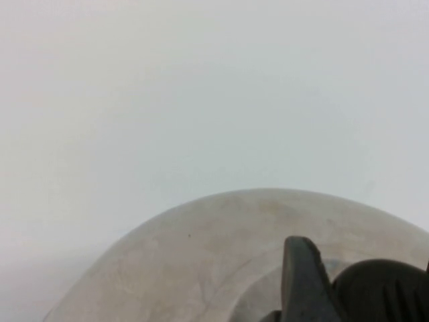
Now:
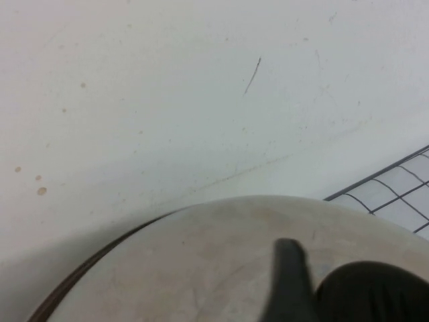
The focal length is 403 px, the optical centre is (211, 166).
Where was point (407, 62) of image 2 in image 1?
out of view
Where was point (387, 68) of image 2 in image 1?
out of view
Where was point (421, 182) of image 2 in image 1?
out of view
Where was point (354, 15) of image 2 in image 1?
out of view
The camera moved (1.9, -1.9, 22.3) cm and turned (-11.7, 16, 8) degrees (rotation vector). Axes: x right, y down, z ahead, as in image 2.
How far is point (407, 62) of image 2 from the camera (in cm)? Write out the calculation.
In image 1: out of view, so can't triangulate
Estimated depth: about 49.8 cm
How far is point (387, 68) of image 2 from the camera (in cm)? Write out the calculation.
In image 1: out of view, so can't triangulate
Estimated depth: about 47.7 cm
